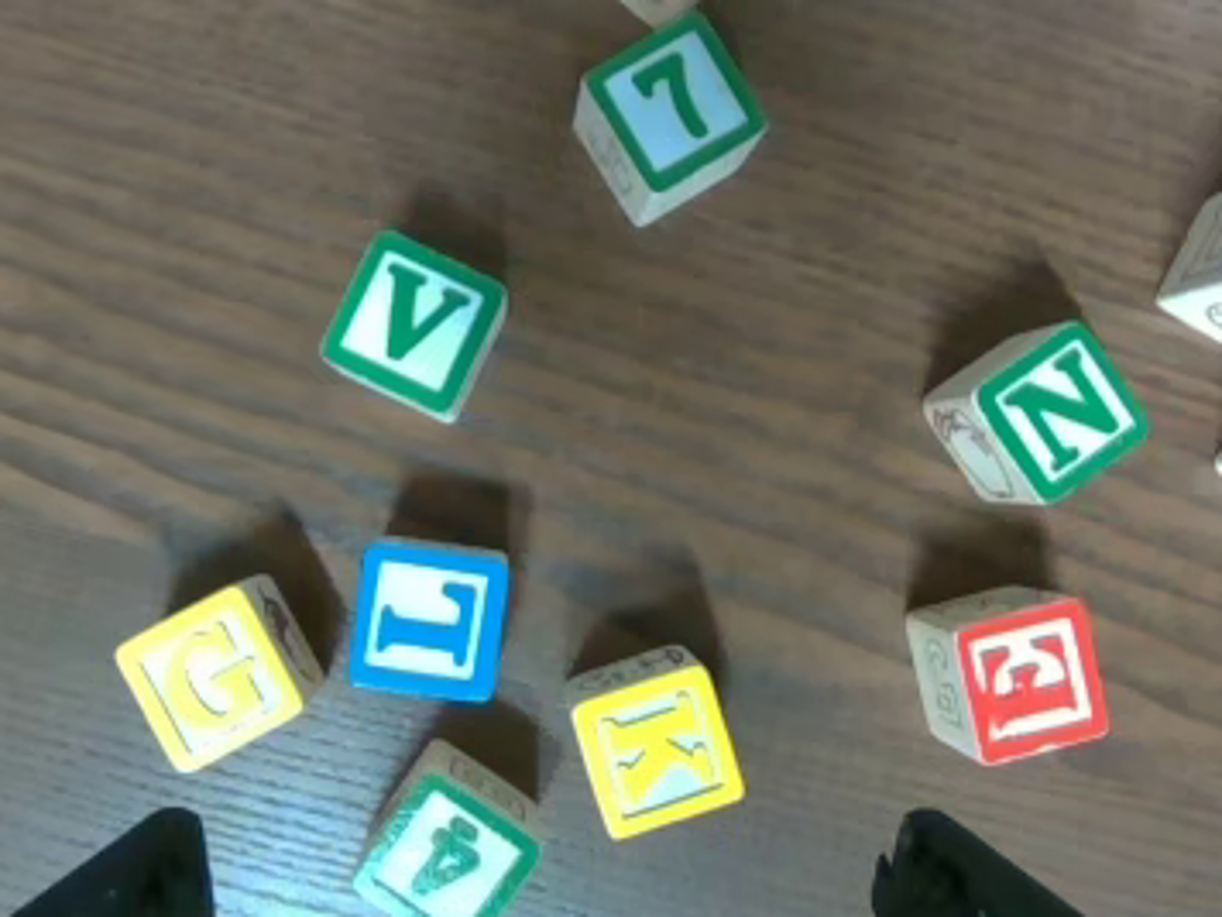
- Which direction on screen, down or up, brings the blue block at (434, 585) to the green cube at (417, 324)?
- up
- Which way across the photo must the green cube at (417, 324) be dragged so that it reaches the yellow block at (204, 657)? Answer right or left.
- left
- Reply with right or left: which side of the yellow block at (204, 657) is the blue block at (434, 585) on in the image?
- right
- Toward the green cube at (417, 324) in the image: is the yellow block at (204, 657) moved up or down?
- up
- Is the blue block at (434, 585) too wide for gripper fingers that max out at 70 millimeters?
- no
